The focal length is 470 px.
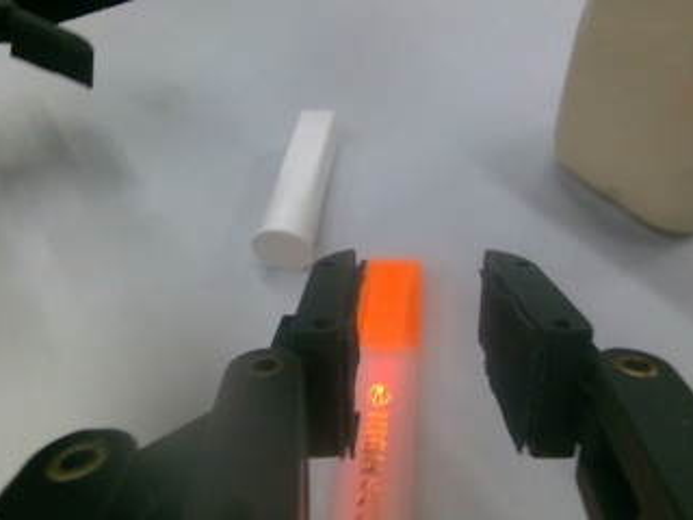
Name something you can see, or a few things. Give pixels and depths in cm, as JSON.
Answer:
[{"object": "marker", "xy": [388, 326], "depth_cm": 17.1}]

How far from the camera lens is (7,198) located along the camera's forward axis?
272 millimetres

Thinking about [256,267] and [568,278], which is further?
[256,267]

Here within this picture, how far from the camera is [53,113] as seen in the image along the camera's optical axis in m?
0.32

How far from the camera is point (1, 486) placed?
0.568 feet

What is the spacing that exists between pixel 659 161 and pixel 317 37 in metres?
0.24

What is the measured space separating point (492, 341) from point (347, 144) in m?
0.19

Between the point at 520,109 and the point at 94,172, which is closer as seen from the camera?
the point at 520,109

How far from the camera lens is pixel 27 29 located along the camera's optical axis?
0.24 m

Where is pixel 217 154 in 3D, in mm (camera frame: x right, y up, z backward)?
(-72, 59, -268)

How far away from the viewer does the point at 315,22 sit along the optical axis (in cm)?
34.5

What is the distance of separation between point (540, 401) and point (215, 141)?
246mm

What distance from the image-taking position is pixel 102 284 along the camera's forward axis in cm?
22.3

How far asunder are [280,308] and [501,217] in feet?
0.35

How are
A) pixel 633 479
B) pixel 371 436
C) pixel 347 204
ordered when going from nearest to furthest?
pixel 633 479 < pixel 371 436 < pixel 347 204

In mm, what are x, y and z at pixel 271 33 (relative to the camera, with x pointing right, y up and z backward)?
(-54, 165, -345)

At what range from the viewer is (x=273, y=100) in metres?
0.29

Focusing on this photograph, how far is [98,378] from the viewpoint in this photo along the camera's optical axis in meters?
0.19
